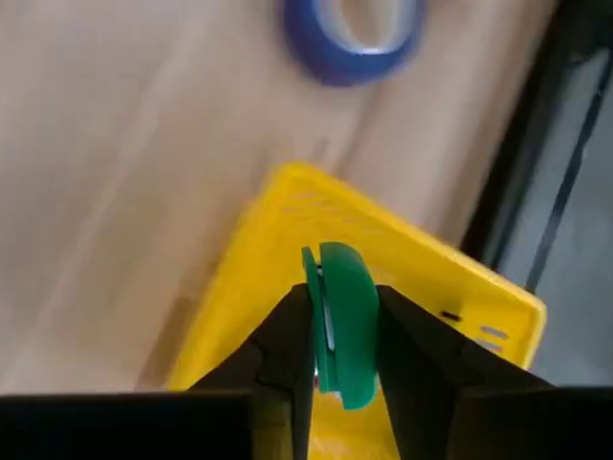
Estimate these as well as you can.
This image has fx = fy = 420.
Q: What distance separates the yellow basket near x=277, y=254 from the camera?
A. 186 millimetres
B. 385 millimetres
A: A
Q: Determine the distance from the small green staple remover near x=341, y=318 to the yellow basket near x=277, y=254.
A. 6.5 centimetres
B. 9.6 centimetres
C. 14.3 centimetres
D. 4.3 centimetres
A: B
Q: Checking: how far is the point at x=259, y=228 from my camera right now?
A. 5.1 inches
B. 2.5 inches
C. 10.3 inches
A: A
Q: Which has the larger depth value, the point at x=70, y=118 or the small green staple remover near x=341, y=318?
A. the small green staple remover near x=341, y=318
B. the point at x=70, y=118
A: B
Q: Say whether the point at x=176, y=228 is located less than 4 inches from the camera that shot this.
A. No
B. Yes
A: A
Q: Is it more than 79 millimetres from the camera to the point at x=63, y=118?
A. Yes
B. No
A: A
